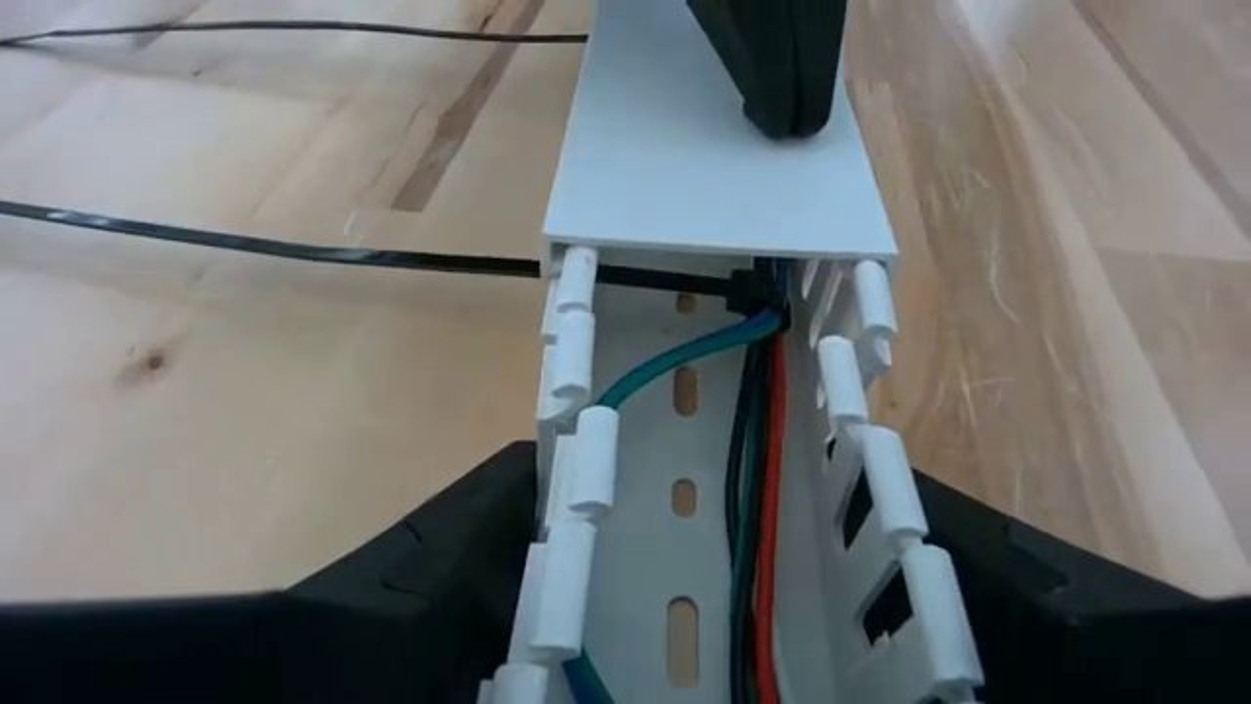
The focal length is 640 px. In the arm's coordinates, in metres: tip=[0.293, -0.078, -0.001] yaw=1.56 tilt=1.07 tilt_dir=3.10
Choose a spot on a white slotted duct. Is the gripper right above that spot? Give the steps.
White slotted duct: pixel (587, 460)
Going straight down, the gripper lands at: (683, 492)
Gap right in the picture ≈ -0.017 m
Gap up in the picture ≈ -0.018 m (measured parallel to the ground, though from here the point appears above the landing spot)
Picture right, in the arm's axes = (cos(yaw), sin(yaw)) = (cos(1.56), sin(1.56)) = (0.011, 1.000)
Picture up, in the arm's axes = (-sin(yaw), cos(yaw)) = (-1.000, 0.011)
Move = gap right × picture right + gap up × picture up = -0.017 × (0.011, 1.000) + (-0.018) × (-1.000, 0.011) = (0.018, -0.017) m
Target = tip + move = (0.293, -0.078) + (0.018, -0.017) = (0.311, -0.095) m
Distance to move = √(0.018² + (-0.017)²) = 0.025 m
Lined up (within 0.02 m)? 0.025 ≥ 0.02, so no
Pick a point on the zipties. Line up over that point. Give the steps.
Zipties: pixel (294, 247)
Going straight down, the gripper lands at: (683, 492)
Gap right in the picture ≈ -0.094 m
Gap up in the picture ≈ 0.067 m
Picture right, in the arm's axes = (cos(yaw), sin(yaw)) = (cos(1.56), sin(1.56)) = (0.011, 1.000)
Picture up, in the arm's axes = (-sin(yaw), cos(yaw)) = (-1.000, 0.011)
Move = gap right × picture right + gap up × picture up = -0.094 × (0.011, 1.000) + 0.067 × (-1.000, 0.011) = (-0.068, -0.093) m
Target = tip + move = (0.293, -0.078) + (-0.068, -0.093) = (0.225, -0.171) m
Distance to move = √((-0.068)² + (-0.093)²) = 0.115 m
Lined up before moving (within 0.02 m)? 0.115 ≥ 0.02, so no
